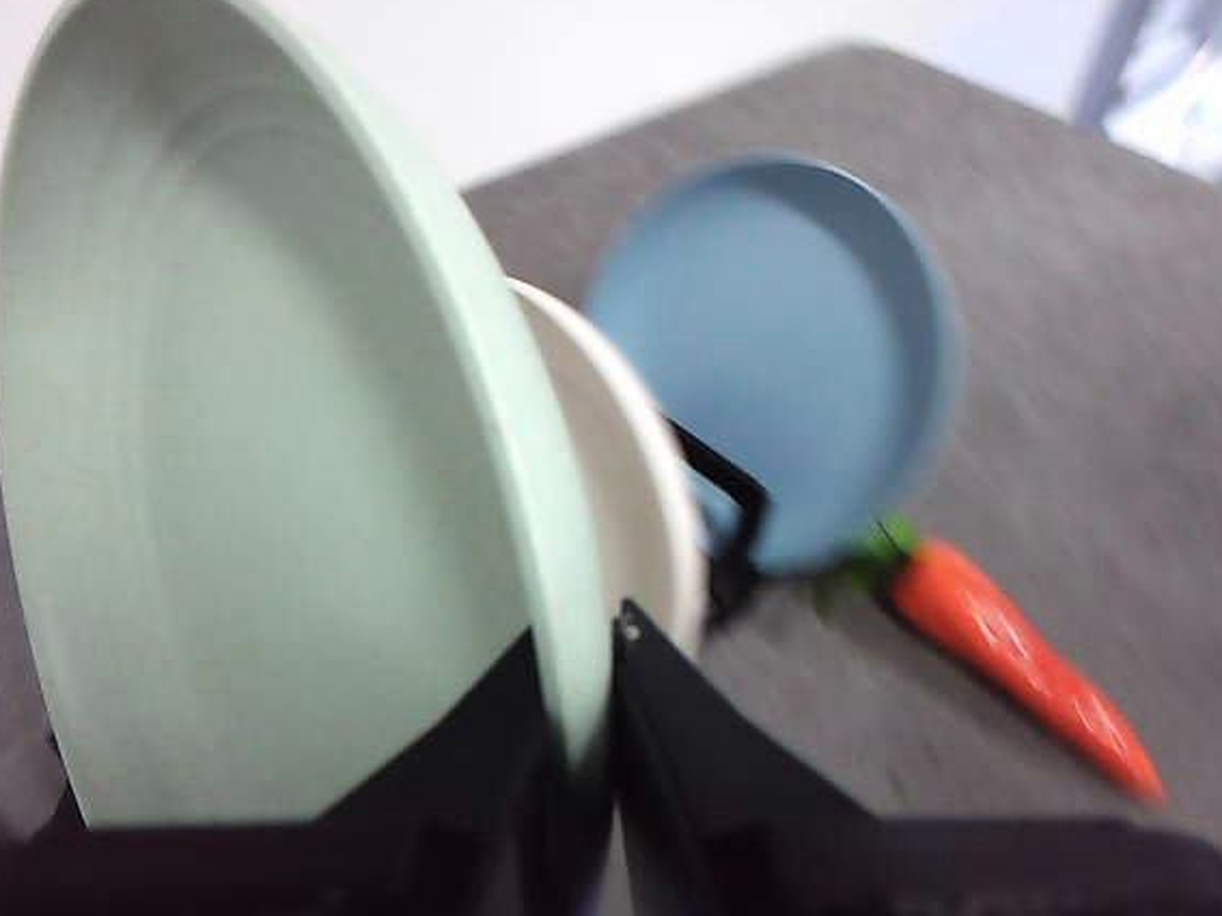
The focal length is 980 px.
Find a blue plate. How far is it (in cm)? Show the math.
Pixel: (774, 296)
Opposite edges: (689, 178), (901, 495)
Span in pixels = √((901 − 689)² + (495 − 178)²) = 381 px
Real span ≈ 18.5 cm
Depth = focal length × real span / span in pixels = 980 × 18.5 / 381 = 47.6 cm
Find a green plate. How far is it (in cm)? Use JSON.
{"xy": [296, 501], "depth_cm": 18.9}
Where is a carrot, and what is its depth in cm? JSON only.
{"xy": [942, 591], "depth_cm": 46.7}
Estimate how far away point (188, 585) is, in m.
0.217
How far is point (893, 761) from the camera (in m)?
0.439
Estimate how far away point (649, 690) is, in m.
0.103
